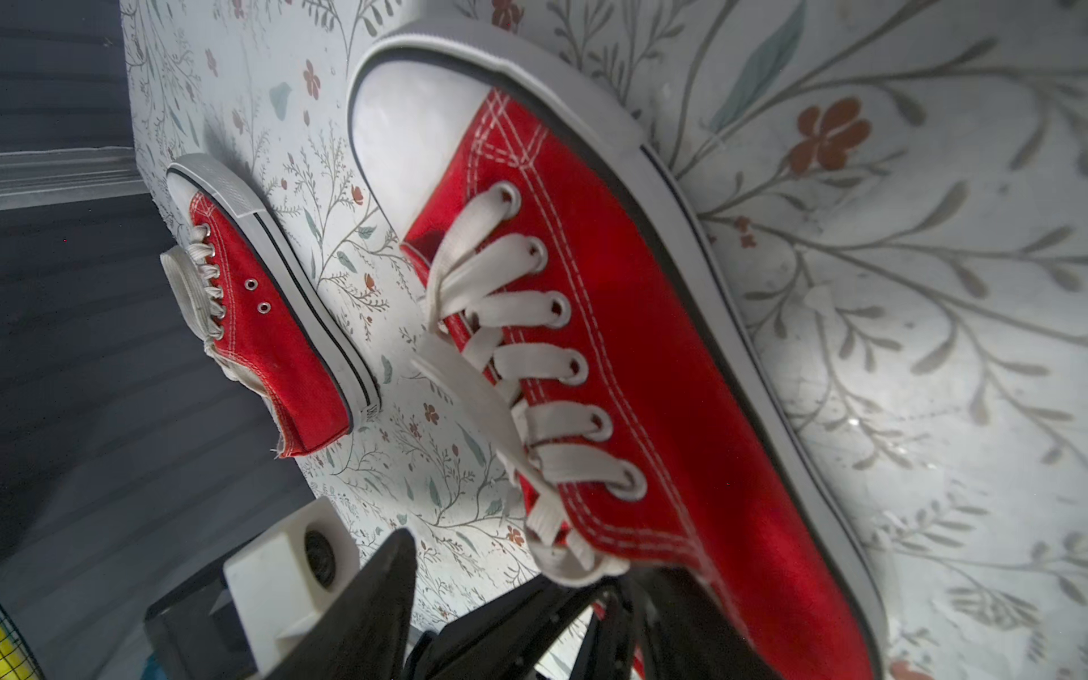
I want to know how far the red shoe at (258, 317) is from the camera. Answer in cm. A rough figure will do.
Roughly 28 cm
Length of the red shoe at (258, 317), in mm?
Roughly 239 mm
